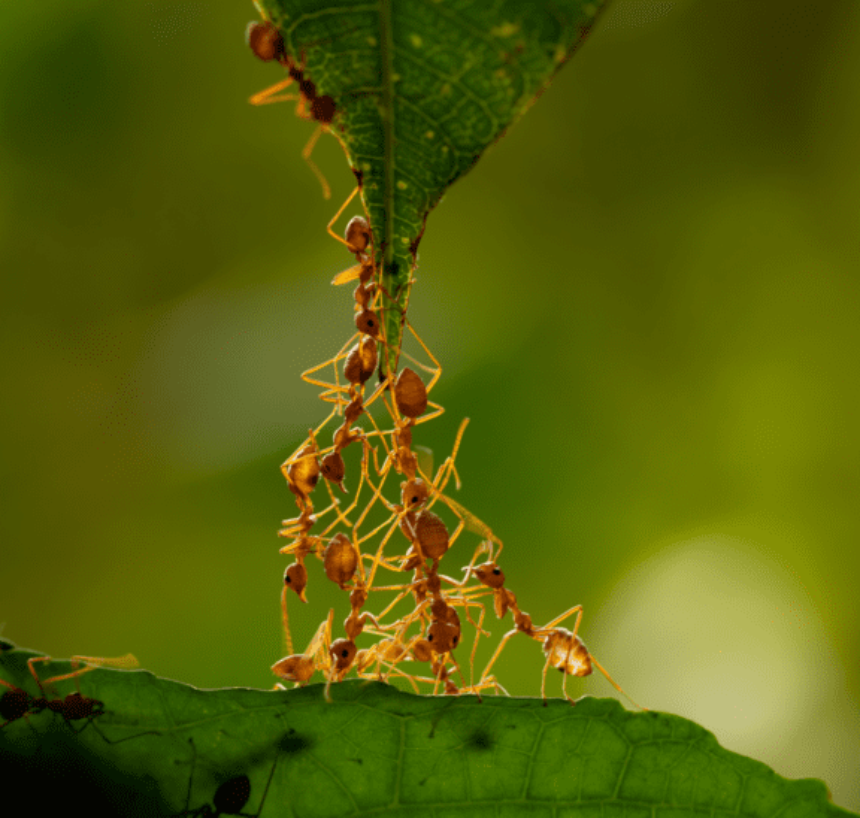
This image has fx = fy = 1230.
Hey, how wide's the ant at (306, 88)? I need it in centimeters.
Approximately 0.4cm
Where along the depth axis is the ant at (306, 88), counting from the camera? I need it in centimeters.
Approximately 6.8cm
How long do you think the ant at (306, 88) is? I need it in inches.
Approximately 0.4in
